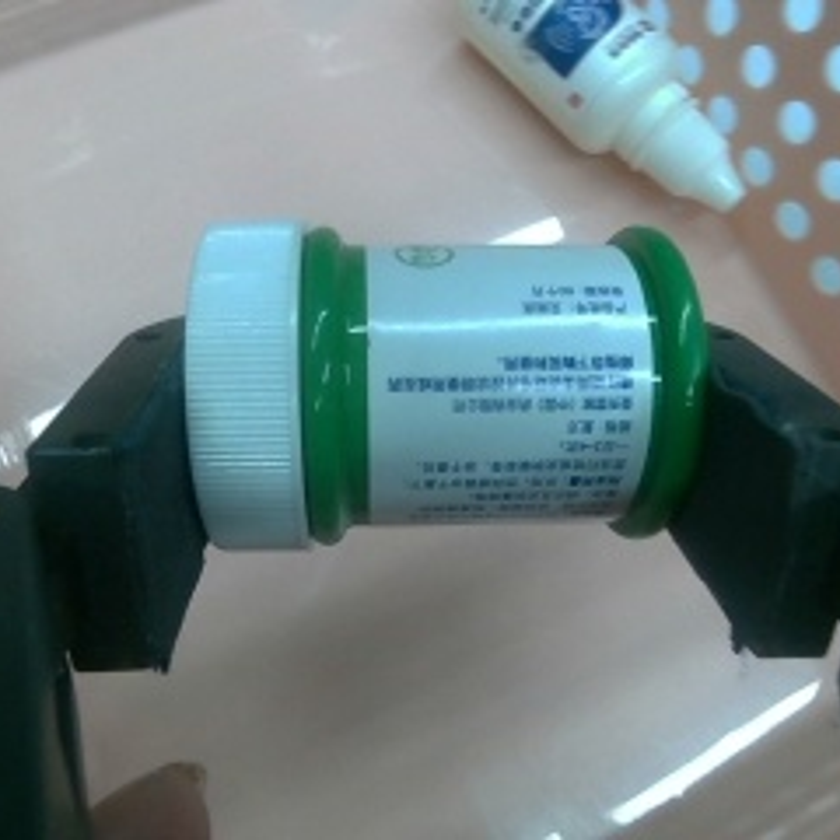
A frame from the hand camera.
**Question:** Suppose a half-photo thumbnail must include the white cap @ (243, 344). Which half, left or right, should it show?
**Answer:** left

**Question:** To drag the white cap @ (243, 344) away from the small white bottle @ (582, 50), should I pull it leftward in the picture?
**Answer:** yes

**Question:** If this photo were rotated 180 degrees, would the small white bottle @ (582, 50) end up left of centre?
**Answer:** yes

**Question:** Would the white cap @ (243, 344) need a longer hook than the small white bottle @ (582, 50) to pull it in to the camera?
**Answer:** no

